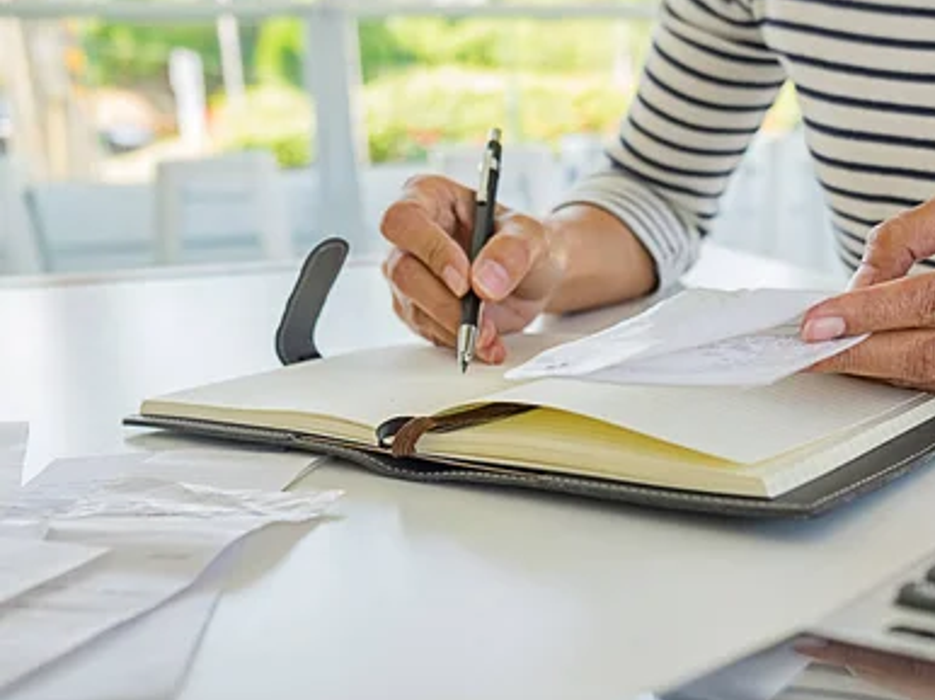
Relative to the camera, the open notebook sits at a depth of 66.4 cm.
The distance from the camera to the black pen at (480,243) exceeds that to the leather notebook cover at (582,485) by 23.6 cm.
The distance from the camera to the point at (669,141) comes out to 108.7 cm.
